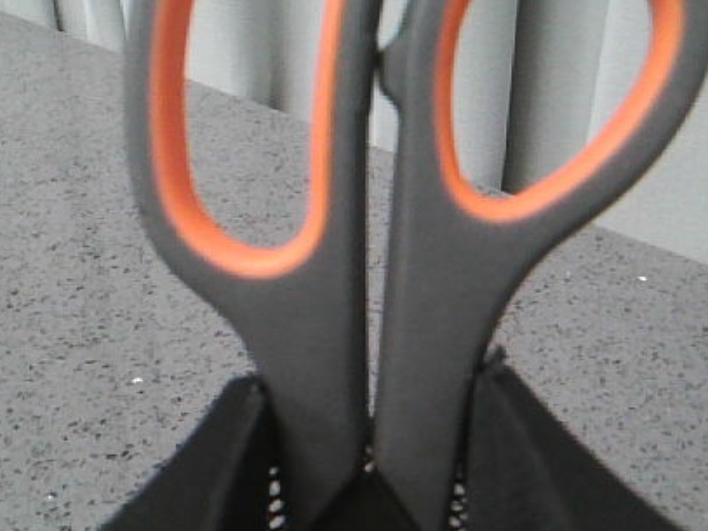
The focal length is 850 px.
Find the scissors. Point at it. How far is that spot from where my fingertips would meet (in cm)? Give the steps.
Where the fingertips would meet: at (376, 434), depth ~ 11.7 cm
Scissors: at (463, 246), depth ~ 9.9 cm
Ahead = object depth - fingertip depth = 9.9 - 11.7 = -1.8 cm
Right of the fingertips ~ 1.0 cm
Down from the fingertips ~ -2.7 cm
Total distance = sqrt(ahead**2 + right**2 + down**2) = sqrt((-1.8)**2 + 1.0**2 + (-2.7)**2) = 3.4 cm
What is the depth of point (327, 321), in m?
0.101
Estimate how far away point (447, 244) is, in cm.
9.9
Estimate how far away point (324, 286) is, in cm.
10.0
